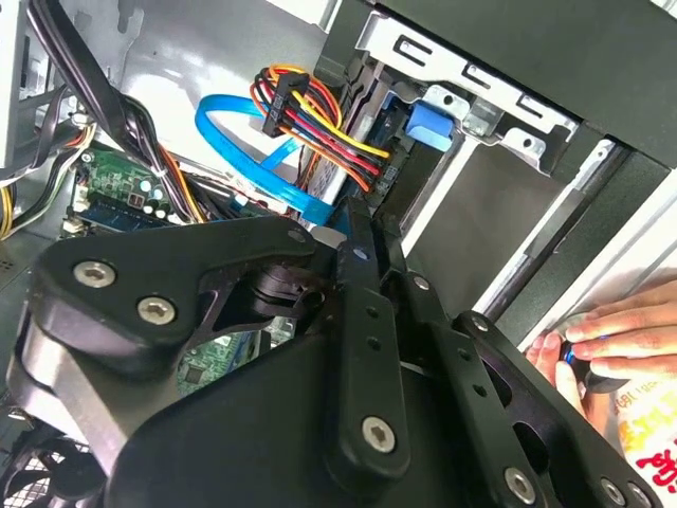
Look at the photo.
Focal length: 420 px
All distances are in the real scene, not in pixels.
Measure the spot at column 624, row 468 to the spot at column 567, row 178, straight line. 10.2 centimeters.
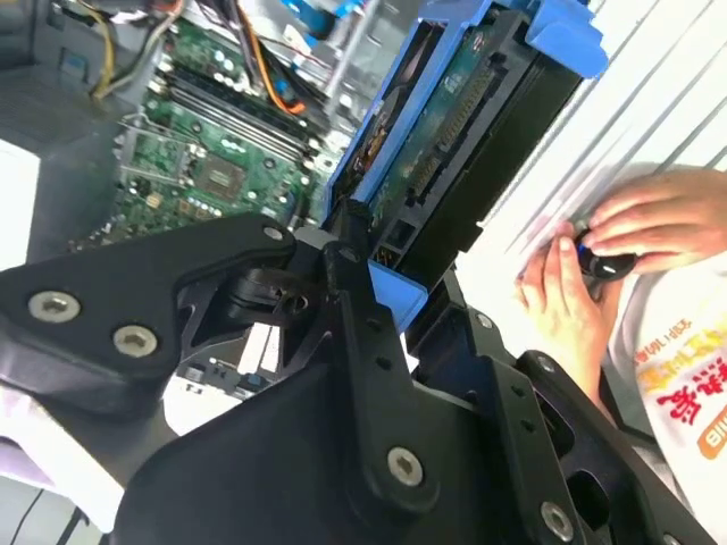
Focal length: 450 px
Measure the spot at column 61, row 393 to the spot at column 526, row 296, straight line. 49.8 centimeters.
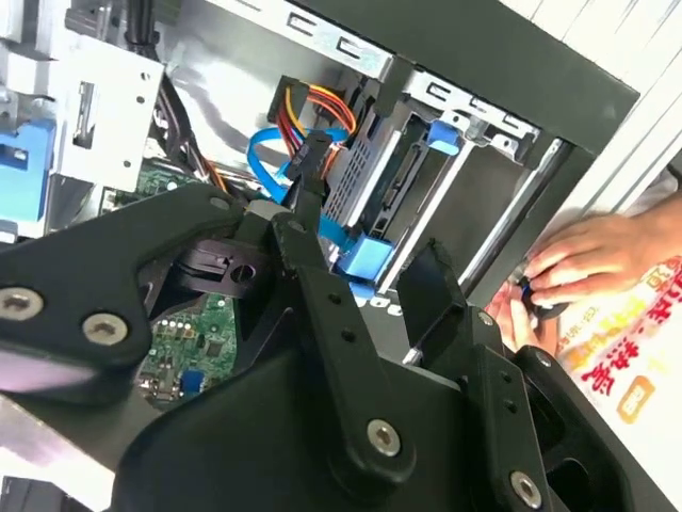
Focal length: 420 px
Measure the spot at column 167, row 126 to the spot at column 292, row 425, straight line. 22.6 centimeters.
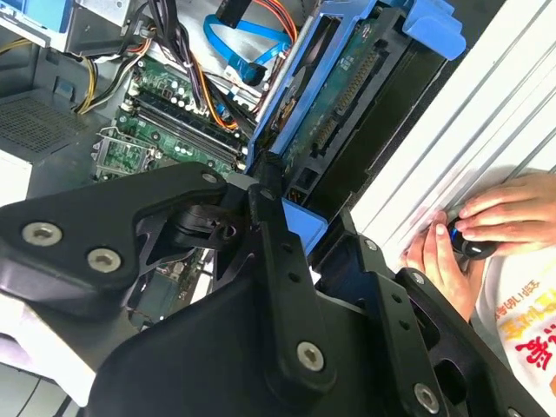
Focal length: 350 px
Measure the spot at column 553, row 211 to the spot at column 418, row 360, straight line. 44.0 centimeters.
